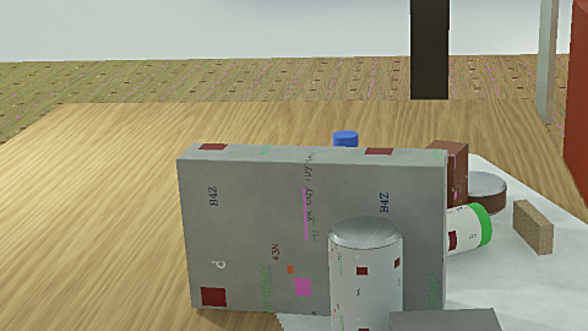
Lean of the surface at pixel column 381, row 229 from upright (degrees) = 90
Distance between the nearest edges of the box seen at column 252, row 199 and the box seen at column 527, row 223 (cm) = 15.1
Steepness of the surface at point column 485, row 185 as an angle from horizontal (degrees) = 1
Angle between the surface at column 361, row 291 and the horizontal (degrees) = 90
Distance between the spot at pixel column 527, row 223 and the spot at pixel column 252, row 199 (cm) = 35.0
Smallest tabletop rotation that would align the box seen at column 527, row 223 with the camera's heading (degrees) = 6
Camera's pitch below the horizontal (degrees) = 19
